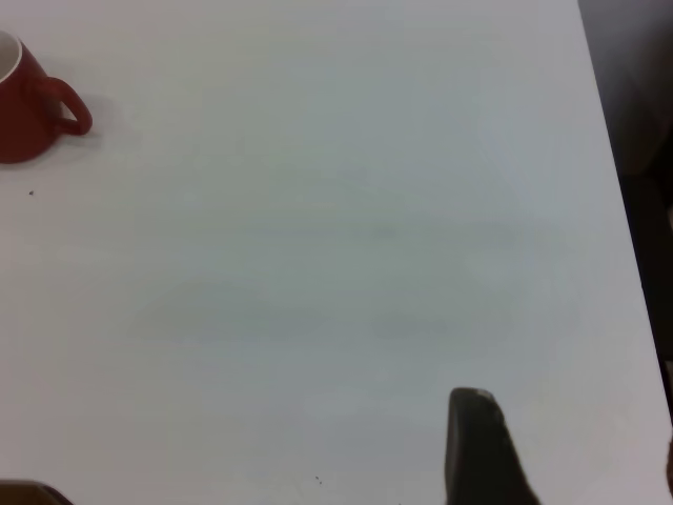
the point at <423, 37> further from lens than the point at <595, 300>
Return a boolean.

True

Along the viewing direction, how far away is the point at <256, 164>? Give it in centimeters.

59.2 centimetres.

The point at <194, 278>: less than 100 centimetres from camera? Return a boolean.

True

Is the separation between the point at <220, 163> and the camera under 80 centimetres? Return a boolean.

True

Tell me the distance from the camera to the point at <594, 35>. Give it in centimeters.

96.9 centimetres.

Report the depth value at the point at <401, 265>. Give it in centimeters.

53.9 centimetres.

For the log: distance between the point at <256, 164> and the point at <194, 278>? Give it in centimeters.

12.6 centimetres.

